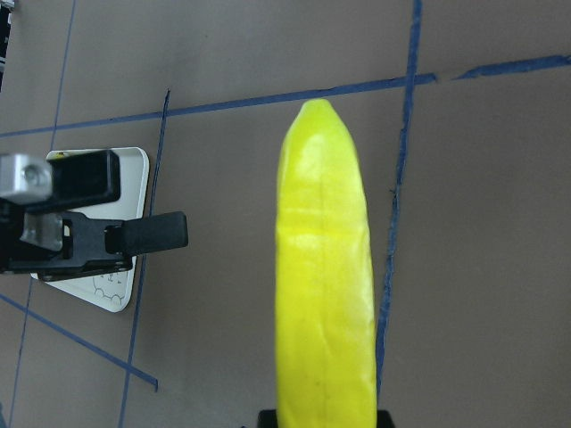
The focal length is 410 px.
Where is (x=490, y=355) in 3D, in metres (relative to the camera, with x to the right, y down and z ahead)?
(0.165, 0.116, 0.335)

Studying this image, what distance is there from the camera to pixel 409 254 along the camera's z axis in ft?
1.26

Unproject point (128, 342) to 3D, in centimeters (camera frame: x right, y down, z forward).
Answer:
(-24.4, 20.2, 63.9)

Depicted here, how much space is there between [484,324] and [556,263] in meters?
0.07

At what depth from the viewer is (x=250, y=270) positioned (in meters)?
0.50

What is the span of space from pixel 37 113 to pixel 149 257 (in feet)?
1.92

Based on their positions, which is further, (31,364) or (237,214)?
(31,364)

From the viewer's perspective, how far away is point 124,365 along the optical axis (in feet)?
2.10

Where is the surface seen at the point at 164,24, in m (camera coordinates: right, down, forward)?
(-0.201, -0.310, 0.679)

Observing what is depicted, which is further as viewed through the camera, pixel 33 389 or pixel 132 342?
pixel 33 389

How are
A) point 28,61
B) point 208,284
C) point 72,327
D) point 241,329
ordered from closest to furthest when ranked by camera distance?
point 241,329 < point 208,284 < point 72,327 < point 28,61

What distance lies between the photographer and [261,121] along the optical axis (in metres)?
0.52

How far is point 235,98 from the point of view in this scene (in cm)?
55.3

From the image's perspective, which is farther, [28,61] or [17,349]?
[28,61]

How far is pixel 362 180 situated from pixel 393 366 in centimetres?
18.1

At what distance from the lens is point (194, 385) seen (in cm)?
54.0

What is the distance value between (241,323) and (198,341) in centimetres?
8.2

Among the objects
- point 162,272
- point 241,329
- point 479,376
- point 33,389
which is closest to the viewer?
point 479,376

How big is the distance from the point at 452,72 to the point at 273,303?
30.4cm

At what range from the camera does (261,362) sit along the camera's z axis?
477 mm

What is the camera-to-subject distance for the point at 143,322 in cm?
62.3

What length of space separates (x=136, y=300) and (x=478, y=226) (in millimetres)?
507

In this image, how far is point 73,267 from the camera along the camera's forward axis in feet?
0.95
